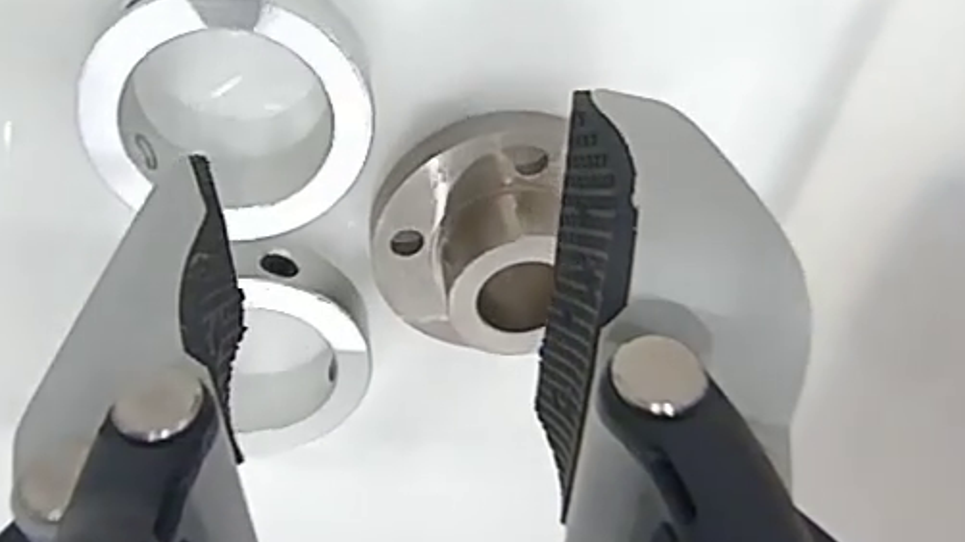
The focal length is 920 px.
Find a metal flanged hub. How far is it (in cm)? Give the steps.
Pixel: (468, 208)
Edge pixels: (454, 343), (475, 118)
Size in the image = sqrt((475 - 454)^2 + (343 - 118)^2) = 226 px
Real size ≈ 4.4 cm
Distance from the camera = focal length * real size / size in the image = 920 * 4.4 / 226 = 17.9 cm
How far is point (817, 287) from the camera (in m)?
0.218
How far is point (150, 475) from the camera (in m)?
0.078
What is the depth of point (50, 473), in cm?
8.0
